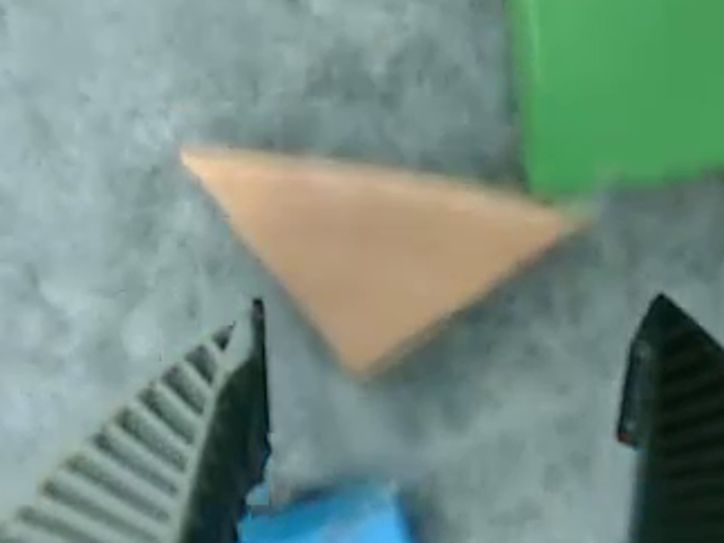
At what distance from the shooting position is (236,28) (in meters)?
0.113

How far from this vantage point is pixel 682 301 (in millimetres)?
127

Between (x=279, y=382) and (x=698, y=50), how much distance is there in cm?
6.2

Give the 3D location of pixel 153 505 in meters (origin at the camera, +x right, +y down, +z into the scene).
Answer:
(-0.019, 0.021, 0.093)

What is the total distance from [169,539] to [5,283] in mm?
46

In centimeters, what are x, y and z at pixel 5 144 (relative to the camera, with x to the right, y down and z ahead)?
(-4.1, -1.5, 11.6)

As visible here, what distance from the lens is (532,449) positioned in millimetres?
134

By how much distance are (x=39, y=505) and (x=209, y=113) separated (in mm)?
47

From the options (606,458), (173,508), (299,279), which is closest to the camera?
(173,508)

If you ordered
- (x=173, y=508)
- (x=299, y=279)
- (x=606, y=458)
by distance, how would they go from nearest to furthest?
(x=173, y=508) → (x=299, y=279) → (x=606, y=458)

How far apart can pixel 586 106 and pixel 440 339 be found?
35 mm

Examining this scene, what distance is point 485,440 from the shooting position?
0.133m

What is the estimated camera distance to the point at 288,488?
5.28 inches

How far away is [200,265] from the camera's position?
12.1cm

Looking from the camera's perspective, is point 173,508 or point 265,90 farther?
point 265,90

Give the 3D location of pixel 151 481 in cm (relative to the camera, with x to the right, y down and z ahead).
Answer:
(-1.9, 1.9, 9.5)

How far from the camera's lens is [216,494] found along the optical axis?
10.1 cm

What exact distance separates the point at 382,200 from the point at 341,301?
13mm

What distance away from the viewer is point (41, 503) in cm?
9.3

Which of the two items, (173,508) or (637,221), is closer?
(173,508)

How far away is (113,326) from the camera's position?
0.123 m

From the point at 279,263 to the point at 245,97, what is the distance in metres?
0.020

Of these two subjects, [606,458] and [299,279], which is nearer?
[299,279]
